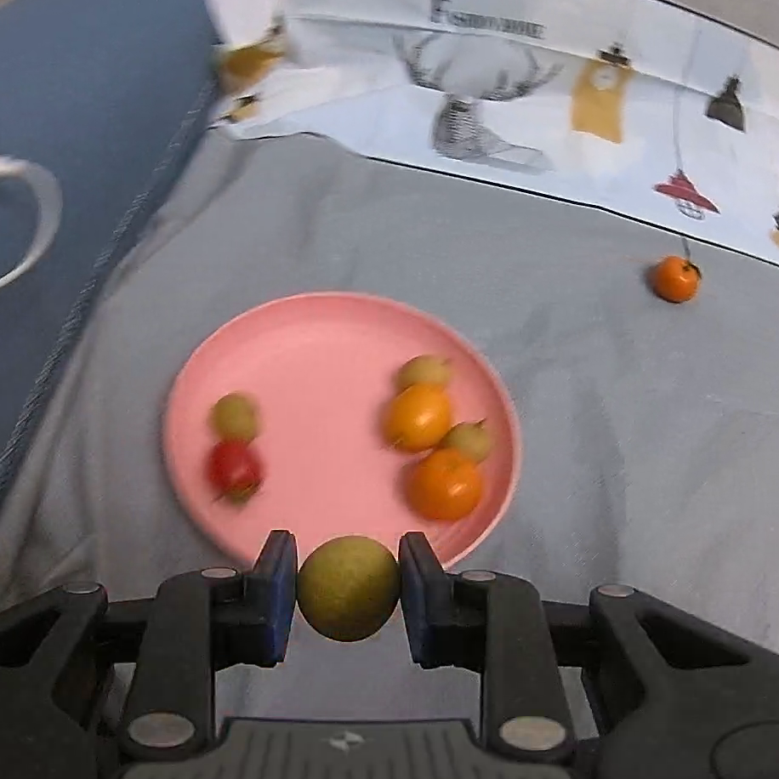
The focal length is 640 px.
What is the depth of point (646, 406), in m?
0.410
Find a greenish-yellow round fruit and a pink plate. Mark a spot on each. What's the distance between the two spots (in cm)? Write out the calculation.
Greenish-yellow round fruit: pixel (421, 372), depth ≈ 37.8 cm
Pink plate: pixel (317, 360), depth ≈ 39.6 cm
Offset across the image ≈ 6.3 cm
Depth offset = 39.6 - 37.8 = 1.8 cm
Straight-line distance = √(offset across the image² + depth offset²) = √(6.3² + 1.8²) = 6.6 cm
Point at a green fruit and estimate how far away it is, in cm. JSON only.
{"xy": [350, 578], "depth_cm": 12.5}
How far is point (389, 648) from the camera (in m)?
0.302
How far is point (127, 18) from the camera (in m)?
0.415
